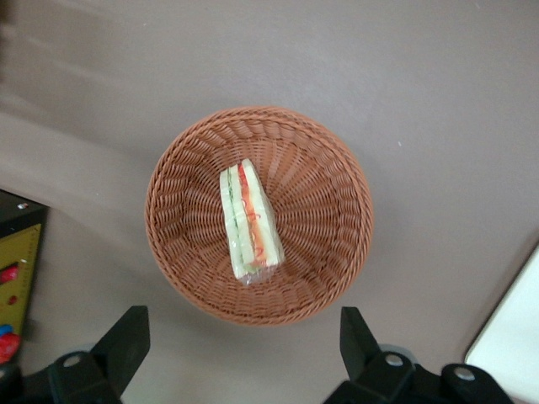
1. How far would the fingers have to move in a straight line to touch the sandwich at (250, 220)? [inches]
8.5
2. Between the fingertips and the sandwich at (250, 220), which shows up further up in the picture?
the sandwich at (250, 220)
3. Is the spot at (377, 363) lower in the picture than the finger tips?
yes
